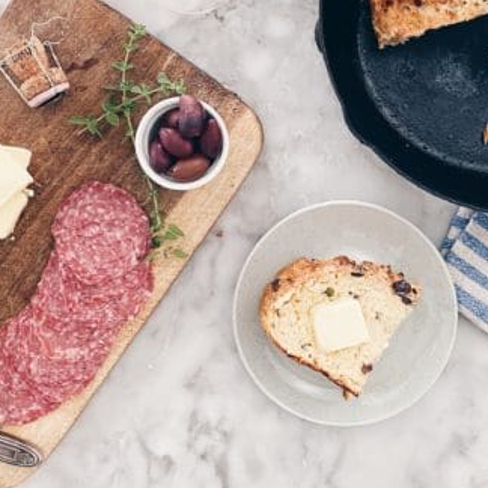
- distance camera the slice of bread on plate seen at (336, 315)
Answer in centimeters. Format: JSON
- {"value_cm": 99.4}
- Can you tell how far the white ceramic plate seen at (405, 345) is from the camera? Answer in centimeters. Format: JSON
- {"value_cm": 102.4}
- Could you estimate how far the small white bowl seen at (146, 143) is from the camera? Answer in centimeters. Format: JSON
- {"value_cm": 98.5}
